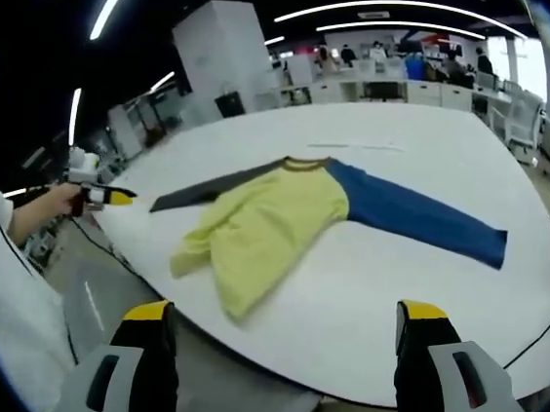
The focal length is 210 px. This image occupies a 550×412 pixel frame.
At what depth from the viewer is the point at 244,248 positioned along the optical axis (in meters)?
0.329

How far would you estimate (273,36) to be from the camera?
444.9 cm

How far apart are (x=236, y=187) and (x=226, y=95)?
250.5cm

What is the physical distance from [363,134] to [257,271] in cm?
55.3

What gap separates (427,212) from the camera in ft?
0.946

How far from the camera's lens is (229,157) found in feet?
2.467

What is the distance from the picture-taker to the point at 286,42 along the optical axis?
4498 millimetres

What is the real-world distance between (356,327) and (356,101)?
313.0cm

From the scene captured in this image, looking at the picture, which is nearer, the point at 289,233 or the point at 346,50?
the point at 289,233

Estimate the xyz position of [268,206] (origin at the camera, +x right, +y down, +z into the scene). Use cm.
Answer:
(-1.3, 0.0, 42.0)

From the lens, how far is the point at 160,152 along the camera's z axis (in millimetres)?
1406

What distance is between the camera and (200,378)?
0.649 feet

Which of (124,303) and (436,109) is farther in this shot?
(436,109)

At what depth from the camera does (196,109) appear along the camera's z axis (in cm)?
234.0

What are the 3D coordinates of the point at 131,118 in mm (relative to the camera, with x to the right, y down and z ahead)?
(-3852, -2362, 4164)

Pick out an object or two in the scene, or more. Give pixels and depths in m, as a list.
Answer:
- blue sleeve [416,218]: 0.288 m

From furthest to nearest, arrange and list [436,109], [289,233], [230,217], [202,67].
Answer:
[202,67], [436,109], [230,217], [289,233]

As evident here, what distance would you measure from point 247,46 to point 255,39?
10.66 inches
